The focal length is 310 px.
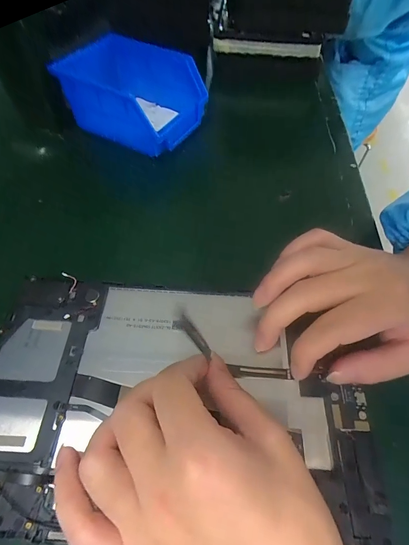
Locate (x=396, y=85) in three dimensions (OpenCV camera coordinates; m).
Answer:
(0.467, -0.456, 0.745)

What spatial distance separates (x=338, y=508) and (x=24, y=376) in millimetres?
196

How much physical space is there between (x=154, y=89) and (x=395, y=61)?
0.635m

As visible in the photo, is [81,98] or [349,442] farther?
[81,98]

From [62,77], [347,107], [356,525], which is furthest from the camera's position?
[347,107]

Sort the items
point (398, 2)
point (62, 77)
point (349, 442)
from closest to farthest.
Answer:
point (349, 442) < point (62, 77) < point (398, 2)

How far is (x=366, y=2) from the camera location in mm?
541

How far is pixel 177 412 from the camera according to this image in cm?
13.4

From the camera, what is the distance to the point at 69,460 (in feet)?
0.497

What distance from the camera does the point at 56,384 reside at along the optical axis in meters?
0.192

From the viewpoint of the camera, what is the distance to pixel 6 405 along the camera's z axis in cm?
18.6

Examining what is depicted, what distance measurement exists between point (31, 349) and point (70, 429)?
0.061 meters

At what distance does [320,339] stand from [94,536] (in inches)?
5.63

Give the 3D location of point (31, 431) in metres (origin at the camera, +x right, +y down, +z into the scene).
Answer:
(-0.101, 0.093, 0.180)

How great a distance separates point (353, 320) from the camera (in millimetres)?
177

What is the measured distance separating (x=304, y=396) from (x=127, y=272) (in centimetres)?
40.4

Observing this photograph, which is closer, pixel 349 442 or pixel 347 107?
pixel 349 442

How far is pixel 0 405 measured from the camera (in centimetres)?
18.5

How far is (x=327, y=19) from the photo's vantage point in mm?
465

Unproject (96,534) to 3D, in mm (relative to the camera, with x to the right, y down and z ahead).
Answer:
(-45, 110, 129)

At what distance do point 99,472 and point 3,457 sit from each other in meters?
0.077

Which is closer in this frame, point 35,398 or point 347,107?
point 35,398

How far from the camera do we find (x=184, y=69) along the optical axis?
354 mm
